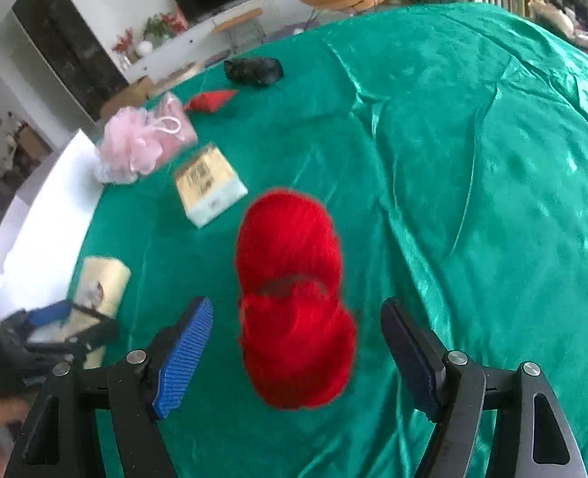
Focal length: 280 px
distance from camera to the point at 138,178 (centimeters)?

~33.5 cm.

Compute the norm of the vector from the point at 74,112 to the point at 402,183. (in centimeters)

~413.8 cm.

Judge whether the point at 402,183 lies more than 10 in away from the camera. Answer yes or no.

No.

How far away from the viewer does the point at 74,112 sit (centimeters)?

~257.2 cm.

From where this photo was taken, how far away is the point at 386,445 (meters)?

~0.108 m.

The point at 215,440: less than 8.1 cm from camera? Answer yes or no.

No.

